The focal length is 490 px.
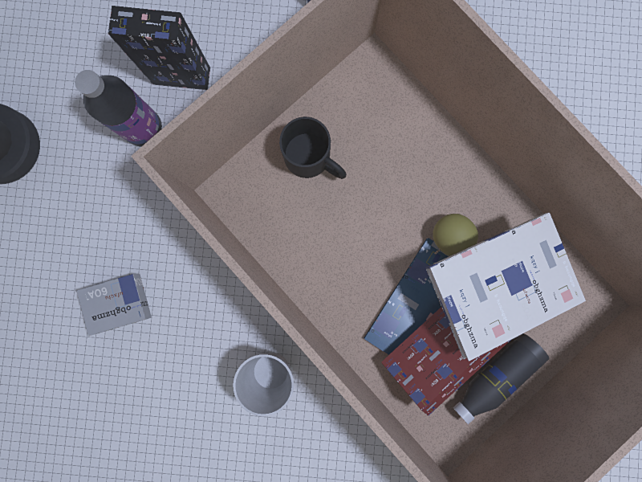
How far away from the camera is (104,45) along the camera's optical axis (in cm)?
77.8

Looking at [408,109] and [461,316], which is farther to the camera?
[408,109]

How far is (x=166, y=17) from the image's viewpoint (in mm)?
610

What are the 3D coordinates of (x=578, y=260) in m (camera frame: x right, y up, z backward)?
(0.397, -0.030, -0.750)

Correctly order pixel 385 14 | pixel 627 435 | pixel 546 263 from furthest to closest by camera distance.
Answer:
pixel 385 14 → pixel 546 263 → pixel 627 435

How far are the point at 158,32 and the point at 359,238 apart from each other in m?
0.396

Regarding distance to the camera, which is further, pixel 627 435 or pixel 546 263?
pixel 546 263

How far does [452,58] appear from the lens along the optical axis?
644 mm

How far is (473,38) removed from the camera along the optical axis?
22.66 inches

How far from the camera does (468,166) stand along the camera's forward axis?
76.1 centimetres

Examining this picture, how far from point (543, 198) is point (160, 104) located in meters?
0.606

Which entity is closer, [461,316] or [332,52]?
[461,316]

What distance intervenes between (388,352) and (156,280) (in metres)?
0.372

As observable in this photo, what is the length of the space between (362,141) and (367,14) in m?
0.181

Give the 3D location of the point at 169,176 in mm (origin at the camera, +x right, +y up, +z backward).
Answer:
(-192, 82, -617)

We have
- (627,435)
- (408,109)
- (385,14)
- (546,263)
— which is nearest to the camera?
(627,435)

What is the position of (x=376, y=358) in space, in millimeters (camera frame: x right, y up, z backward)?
(85, -179, -740)

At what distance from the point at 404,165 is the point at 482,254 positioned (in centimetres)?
20.5

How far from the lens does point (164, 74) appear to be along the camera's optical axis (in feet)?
2.375

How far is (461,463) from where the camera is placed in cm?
72.9

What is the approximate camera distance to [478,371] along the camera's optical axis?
0.739 metres

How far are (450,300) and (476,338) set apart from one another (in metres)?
0.059

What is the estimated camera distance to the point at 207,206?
0.747 metres
